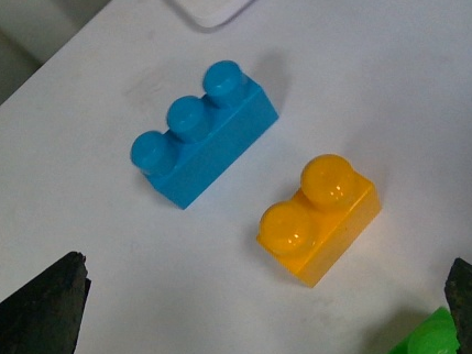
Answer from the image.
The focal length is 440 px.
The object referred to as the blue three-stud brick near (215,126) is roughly 9.7 cm long.
